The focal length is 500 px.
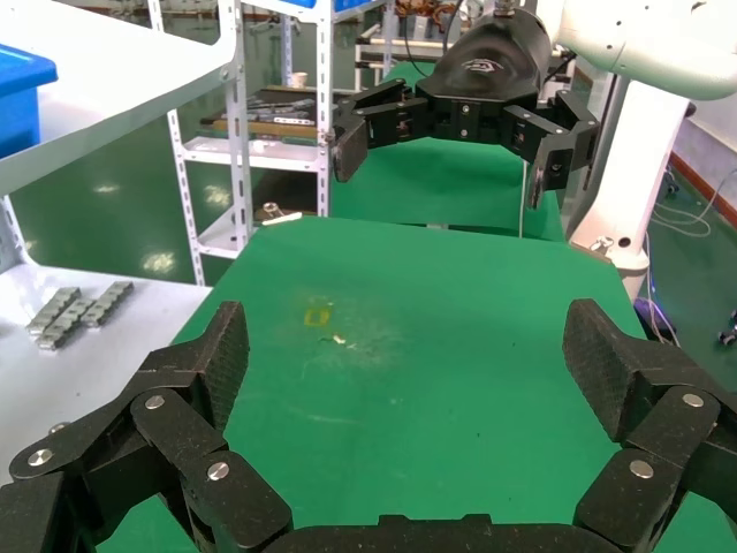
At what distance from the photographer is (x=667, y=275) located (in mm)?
2929

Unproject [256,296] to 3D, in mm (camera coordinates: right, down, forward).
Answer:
(-167, 30, 746)

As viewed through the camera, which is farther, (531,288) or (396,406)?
(531,288)

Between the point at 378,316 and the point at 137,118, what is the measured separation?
38.8cm

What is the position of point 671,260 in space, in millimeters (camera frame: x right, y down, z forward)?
(1892, -97, 3098)

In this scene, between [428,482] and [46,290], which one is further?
[46,290]

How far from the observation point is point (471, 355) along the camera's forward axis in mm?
648

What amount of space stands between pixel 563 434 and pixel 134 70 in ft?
2.115

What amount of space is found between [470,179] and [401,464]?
113.9cm

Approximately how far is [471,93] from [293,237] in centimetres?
61.9

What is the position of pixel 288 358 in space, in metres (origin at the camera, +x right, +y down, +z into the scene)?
(-0.100, 0.104, 0.630)

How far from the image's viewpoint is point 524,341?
0.677 metres

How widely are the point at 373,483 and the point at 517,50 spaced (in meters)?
0.393

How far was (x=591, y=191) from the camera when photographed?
223.3cm

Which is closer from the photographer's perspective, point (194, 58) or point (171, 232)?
point (194, 58)

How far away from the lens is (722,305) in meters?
2.681

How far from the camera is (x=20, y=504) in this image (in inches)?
3.25

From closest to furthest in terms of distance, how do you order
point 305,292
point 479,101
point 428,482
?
point 479,101, point 428,482, point 305,292

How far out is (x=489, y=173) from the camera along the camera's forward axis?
1.475 metres

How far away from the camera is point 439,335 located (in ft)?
2.228

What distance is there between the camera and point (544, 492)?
0.482 metres

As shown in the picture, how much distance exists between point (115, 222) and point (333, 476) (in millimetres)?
2860

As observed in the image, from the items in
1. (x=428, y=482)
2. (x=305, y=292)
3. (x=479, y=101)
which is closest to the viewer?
(x=479, y=101)
